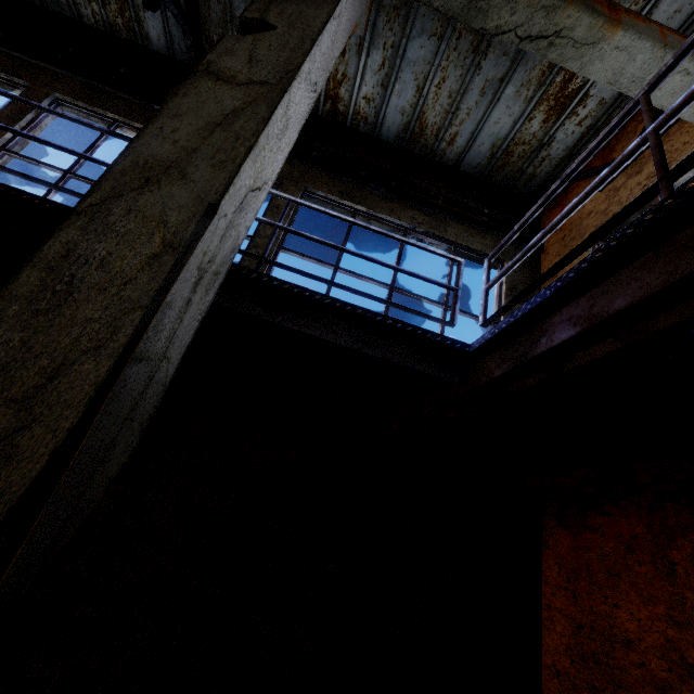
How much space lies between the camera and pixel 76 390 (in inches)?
42.8

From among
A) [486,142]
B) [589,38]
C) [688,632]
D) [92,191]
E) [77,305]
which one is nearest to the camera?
[77,305]

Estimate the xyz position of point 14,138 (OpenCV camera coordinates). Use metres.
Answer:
(-4.83, -3.03, 5.04)

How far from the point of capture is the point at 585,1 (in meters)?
3.43

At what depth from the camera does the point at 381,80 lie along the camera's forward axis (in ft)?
19.3

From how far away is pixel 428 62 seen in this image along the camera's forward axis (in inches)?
217

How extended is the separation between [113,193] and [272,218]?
4229mm

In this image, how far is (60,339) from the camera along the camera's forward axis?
114 cm

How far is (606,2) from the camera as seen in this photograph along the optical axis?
3.55m

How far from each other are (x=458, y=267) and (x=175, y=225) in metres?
1.83

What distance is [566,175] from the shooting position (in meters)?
1.79

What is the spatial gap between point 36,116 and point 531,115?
783cm

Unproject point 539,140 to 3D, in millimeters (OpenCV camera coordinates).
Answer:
(3374, -3621, 6082)

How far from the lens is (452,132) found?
20.7 feet

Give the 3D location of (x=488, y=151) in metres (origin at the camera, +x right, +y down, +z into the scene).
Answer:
(2.63, -3.63, 6.44)

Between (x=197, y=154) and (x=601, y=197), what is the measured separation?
605 centimetres

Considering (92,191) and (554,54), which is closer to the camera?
(92,191)

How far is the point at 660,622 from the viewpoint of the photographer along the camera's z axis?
2871 millimetres

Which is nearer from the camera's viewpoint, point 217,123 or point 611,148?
point 217,123

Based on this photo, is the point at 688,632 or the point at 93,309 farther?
the point at 688,632

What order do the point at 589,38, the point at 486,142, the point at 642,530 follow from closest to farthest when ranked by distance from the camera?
the point at 642,530 < the point at 589,38 < the point at 486,142

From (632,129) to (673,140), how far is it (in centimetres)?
101

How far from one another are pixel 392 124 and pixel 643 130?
3.83 m
